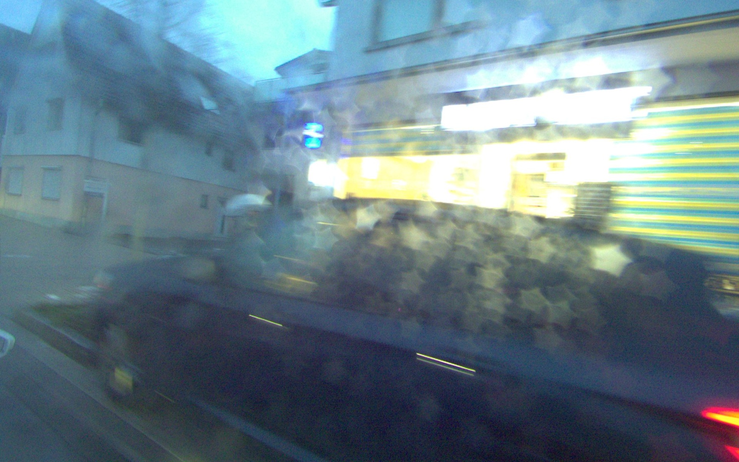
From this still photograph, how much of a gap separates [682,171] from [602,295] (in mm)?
4424

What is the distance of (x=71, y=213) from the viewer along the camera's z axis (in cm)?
1449

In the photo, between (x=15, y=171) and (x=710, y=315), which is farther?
(x=15, y=171)

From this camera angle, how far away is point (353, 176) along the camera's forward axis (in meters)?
7.69

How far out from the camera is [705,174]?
4467 mm

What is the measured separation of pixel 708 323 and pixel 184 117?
5609mm

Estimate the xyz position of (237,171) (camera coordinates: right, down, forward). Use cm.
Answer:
(-725, -364, 2058)

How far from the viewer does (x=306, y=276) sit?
2802 mm

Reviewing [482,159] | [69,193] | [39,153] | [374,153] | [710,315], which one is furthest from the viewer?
[39,153]

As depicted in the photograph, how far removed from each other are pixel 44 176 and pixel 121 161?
3383 mm

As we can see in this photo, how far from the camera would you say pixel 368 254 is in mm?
1877

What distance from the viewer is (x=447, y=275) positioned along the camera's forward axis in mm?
1698

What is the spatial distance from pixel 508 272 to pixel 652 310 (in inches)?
20.0

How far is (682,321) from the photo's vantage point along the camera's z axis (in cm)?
133

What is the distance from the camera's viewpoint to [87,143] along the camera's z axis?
571 inches

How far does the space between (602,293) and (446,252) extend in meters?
0.63

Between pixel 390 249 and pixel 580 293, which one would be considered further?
pixel 390 249

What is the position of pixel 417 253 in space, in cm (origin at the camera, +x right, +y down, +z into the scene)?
(22, 6, 179)

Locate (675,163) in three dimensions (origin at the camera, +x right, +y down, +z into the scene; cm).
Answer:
(371, -91, 464)

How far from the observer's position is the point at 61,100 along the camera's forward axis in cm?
1487

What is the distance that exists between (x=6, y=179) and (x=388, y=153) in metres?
20.8

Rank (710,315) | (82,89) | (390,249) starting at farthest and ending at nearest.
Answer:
(82,89) → (390,249) → (710,315)

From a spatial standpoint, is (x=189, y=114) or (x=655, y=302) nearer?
(x=655, y=302)
